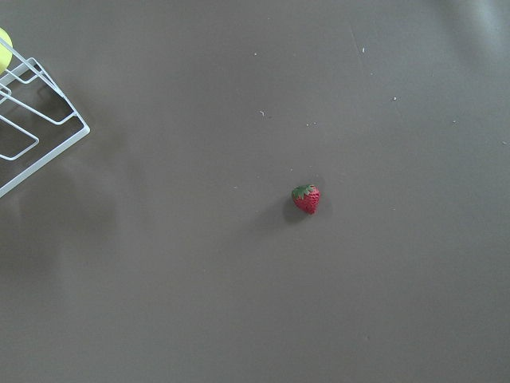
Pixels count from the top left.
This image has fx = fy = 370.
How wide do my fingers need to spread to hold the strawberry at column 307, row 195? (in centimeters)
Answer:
Maybe 3.3 cm.
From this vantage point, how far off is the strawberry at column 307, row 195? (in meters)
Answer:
The camera is 0.433 m from the strawberry at column 307, row 195.
